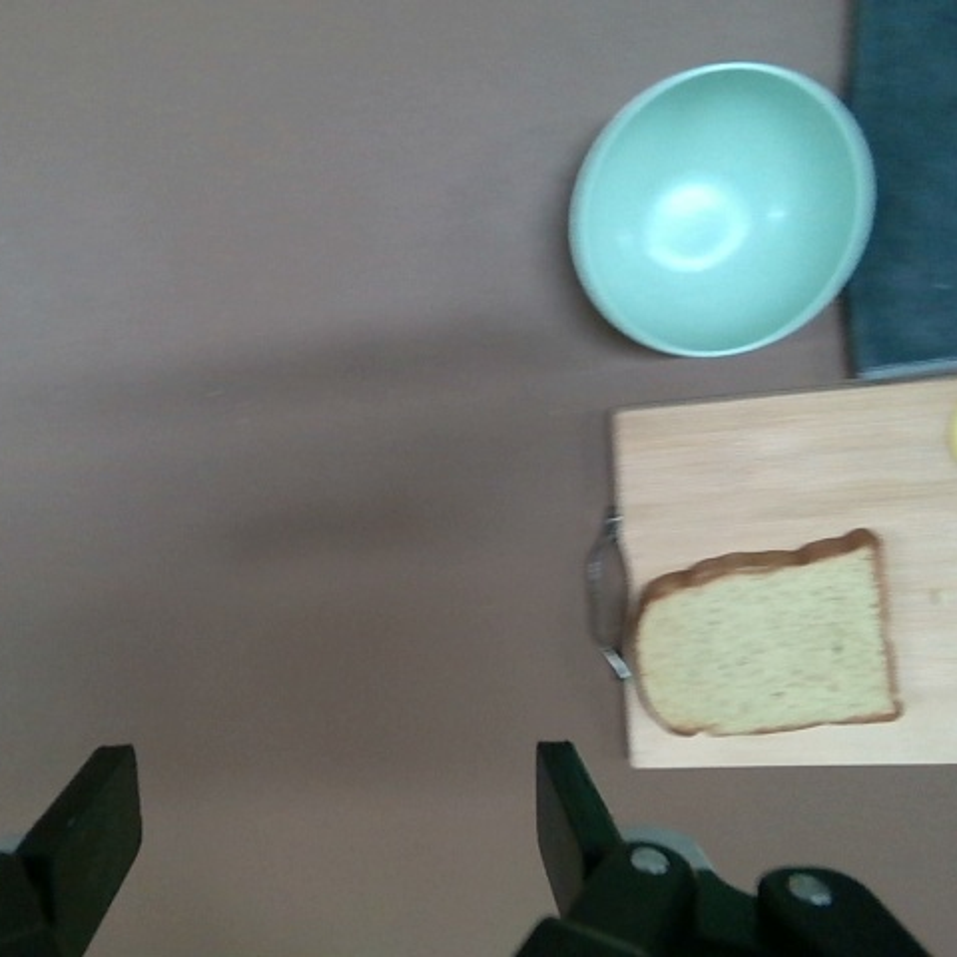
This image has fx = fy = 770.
If the camera had to face the cutting board near (x=790, y=469) squarely, which way would it rotate, left or right? Format: JSON
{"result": "right"}
Would the cutting board near (x=790, y=469) be left of centre in a horizontally flipped copy of this image? Format: JSON
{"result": "yes"}
